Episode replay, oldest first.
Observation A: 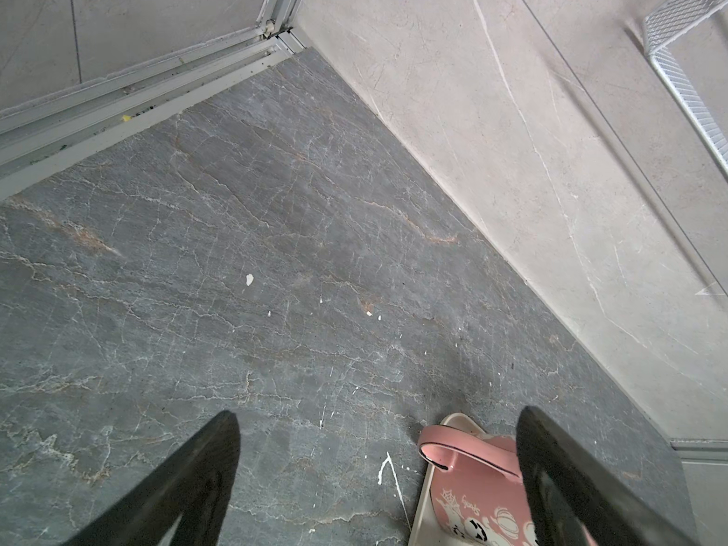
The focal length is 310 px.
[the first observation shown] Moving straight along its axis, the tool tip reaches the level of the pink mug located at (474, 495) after 9.0 centimeters.
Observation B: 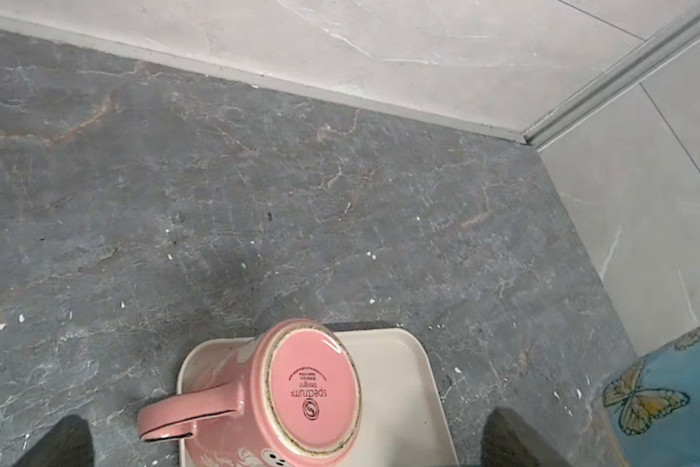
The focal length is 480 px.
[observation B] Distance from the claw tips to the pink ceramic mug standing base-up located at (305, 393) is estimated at 23.3 centimeters.
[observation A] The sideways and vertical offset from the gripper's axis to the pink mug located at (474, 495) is 8.3 centimeters right and 20.6 centimeters down.
